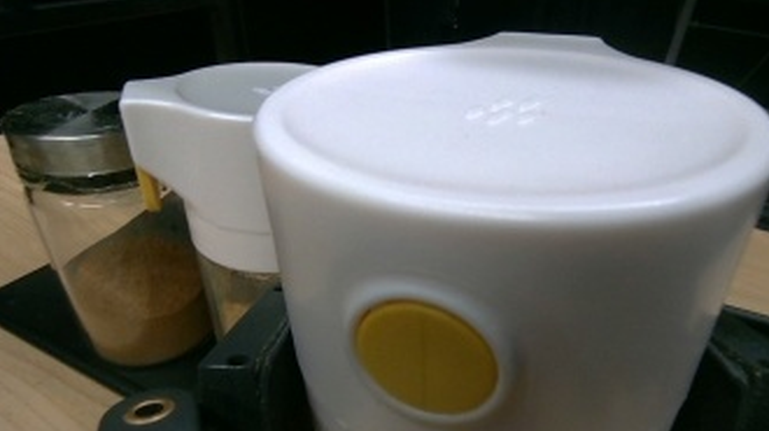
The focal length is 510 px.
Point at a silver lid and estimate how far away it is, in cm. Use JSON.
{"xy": [64, 131], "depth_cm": 17.0}
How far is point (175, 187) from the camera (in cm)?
14.1
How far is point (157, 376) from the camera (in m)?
0.221
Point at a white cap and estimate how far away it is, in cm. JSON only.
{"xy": [187, 112], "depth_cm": 12.7}
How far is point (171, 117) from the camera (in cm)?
12.8
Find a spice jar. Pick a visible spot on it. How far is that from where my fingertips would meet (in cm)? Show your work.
Where the fingertips would meet: at (472, 302), depth ≈ 11.2 cm
Spice jar: at (122, 257), depth ≈ 19.3 cm
Forward = object depth - fingertip depth = 19.3 - 11.2 = 8.1 cm
Right of the fingertips ≈ -12.8 cm
Down from the fingertips ≈ -1.2 cm
Straight-line distance = √(forward² + right² + down²) = √(8.1² + (-12.8)² + (-1.2)²) = 15.2 cm
